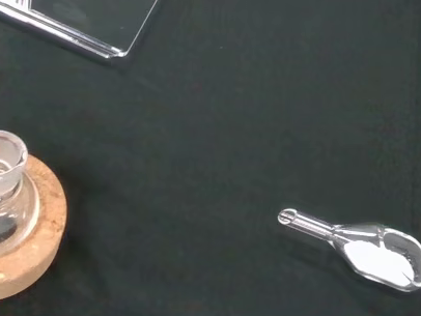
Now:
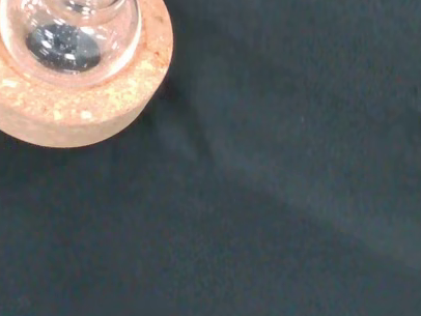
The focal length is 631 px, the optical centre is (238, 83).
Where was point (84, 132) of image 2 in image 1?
[1, 288]
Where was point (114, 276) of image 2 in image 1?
out of view
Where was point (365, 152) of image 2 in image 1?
[234, 271]
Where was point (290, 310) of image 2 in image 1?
out of view
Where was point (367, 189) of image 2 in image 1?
[236, 301]
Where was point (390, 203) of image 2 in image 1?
[255, 310]
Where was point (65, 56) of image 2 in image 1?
out of view
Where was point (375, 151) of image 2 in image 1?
[242, 269]
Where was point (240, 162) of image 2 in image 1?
[130, 293]
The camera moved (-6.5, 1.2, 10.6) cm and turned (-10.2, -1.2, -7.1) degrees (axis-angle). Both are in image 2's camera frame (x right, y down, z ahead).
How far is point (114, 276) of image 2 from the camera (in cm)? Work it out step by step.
Match in image 1: out of view, so can't triangulate
Depth ≈ 23.7 cm
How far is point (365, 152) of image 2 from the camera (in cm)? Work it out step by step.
Match in image 1: (234, 271)
Lens distortion: small
Corrected for the turn = (234, 271) rotated by (10.2, 1.2, 7.1) degrees = (232, 153)
Parallax in x = 232 - 365 = -133 px
Pixels from centre = 232 - 238 = -6 px
Depth = (focal length · move right - pixels from centre · move ahead) / parallax = (631 · (-6.5) - (-6) · 10.6) / (-133) = (-4101.5 - (-63.6)) / (-133) = -4037.9 / (-133) = 30.4 cm
